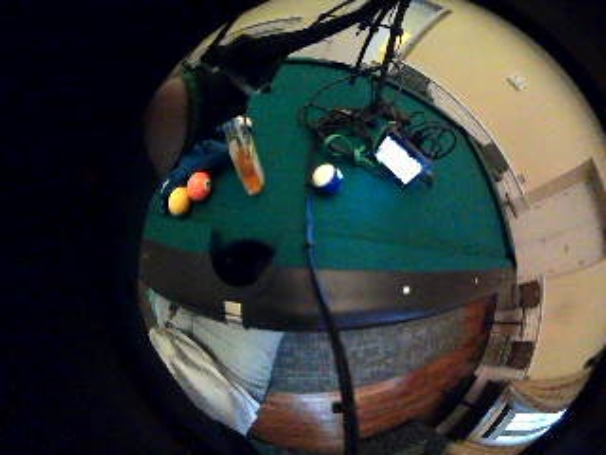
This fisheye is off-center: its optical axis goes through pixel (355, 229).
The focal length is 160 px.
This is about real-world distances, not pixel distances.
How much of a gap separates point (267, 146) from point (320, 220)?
225mm

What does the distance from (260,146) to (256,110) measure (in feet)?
0.604

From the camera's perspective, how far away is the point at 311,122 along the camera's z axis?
353mm

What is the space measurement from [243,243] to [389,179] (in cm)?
33.8

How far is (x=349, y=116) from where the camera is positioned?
376 millimetres

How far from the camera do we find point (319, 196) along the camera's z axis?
0.955ft

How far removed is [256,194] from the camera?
0.252m

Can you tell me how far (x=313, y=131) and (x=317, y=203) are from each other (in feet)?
0.717

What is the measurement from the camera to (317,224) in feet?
0.895

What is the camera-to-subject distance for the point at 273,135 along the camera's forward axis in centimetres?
30.4

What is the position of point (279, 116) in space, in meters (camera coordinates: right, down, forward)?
(-0.217, -0.322, 0.329)

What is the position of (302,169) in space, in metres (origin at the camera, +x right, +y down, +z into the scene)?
(-0.111, -0.125, 0.298)

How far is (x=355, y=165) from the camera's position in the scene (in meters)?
0.341

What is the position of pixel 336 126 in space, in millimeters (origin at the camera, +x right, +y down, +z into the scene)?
(-52, -279, 358)

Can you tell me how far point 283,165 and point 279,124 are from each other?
0.532ft

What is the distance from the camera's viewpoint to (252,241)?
22.3 centimetres

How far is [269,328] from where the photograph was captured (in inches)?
6.40

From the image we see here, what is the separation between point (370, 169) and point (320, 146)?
132 mm
